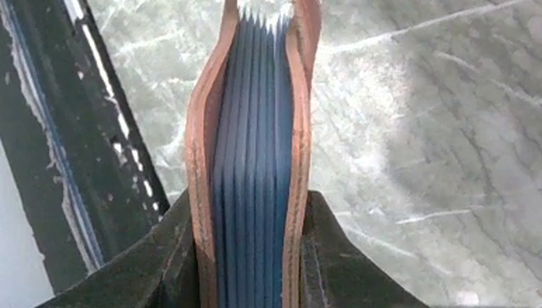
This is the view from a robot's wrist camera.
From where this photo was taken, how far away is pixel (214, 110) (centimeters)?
11.8 cm.
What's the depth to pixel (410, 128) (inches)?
9.8 in.
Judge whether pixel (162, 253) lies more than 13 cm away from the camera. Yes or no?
No.
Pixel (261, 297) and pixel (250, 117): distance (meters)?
0.034 m.
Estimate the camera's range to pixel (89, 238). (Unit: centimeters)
37.6 cm.
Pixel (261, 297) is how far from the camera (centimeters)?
11.4 cm.
